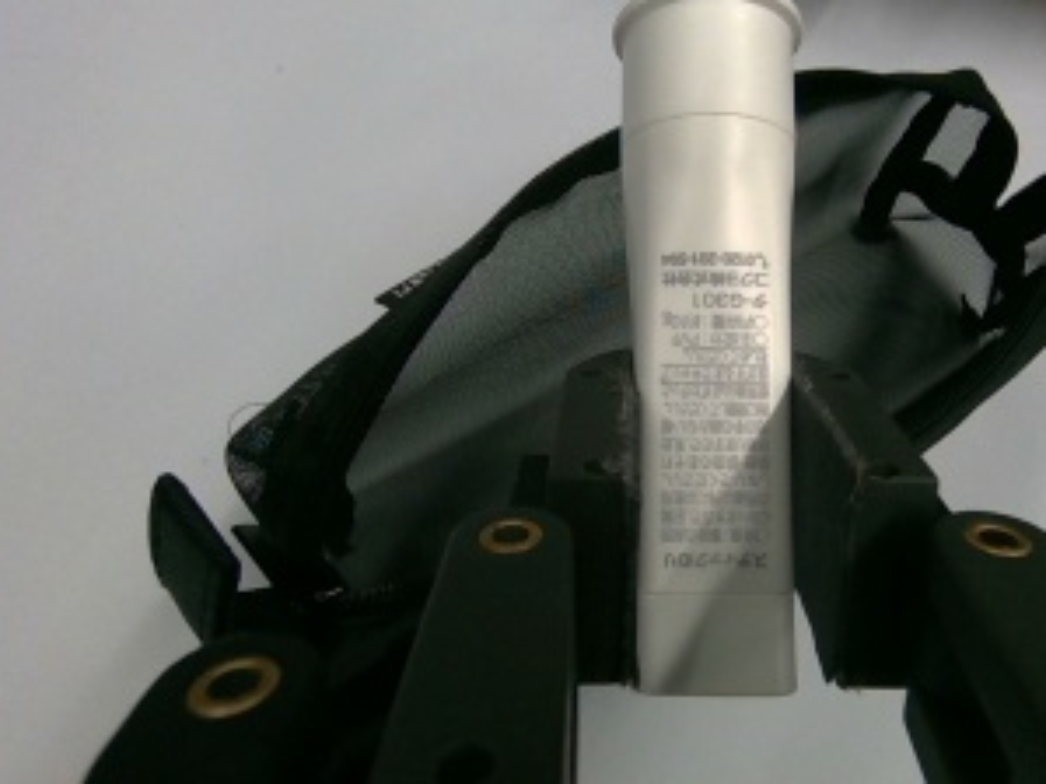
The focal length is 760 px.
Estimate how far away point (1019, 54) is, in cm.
29.6
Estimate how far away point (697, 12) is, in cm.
10.2
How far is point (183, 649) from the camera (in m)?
0.171
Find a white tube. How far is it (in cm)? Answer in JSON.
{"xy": [708, 320], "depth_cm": 9.7}
